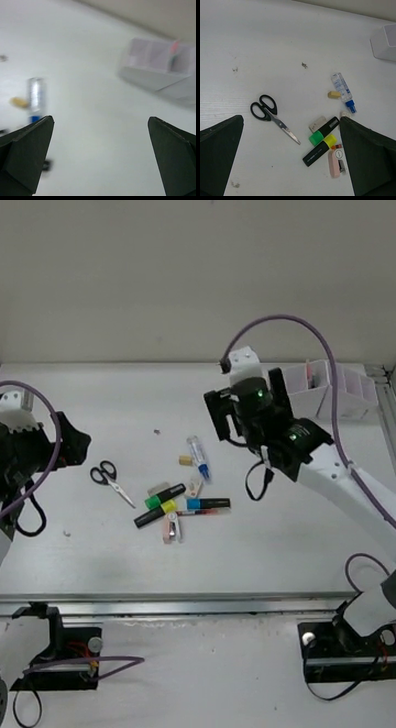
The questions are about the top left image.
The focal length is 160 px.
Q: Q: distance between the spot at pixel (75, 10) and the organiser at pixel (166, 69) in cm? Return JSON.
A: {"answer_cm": 32.7}
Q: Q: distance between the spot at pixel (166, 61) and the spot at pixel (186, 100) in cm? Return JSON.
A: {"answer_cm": 15.6}
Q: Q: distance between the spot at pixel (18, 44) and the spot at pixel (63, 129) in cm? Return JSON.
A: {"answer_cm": 25.0}
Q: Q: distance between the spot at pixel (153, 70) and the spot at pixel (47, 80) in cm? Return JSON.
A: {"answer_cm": 26.7}
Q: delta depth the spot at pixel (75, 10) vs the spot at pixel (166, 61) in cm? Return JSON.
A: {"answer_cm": 8.5}
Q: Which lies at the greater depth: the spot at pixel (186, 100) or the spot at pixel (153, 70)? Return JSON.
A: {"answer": "spot at pixel (186, 100)"}
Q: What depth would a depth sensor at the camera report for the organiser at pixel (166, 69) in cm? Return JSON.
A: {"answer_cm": 40.4}
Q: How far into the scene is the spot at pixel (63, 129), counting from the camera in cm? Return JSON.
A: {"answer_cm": 39.5}
